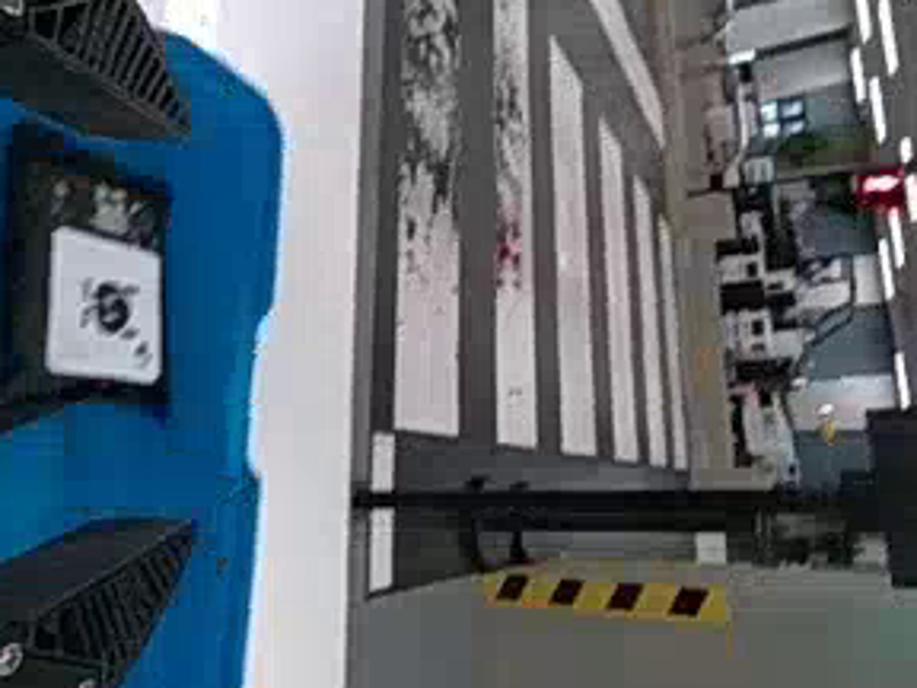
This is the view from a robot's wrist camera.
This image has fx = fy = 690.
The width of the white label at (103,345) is 5.2cm.
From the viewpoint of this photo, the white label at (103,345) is 31.8cm away.
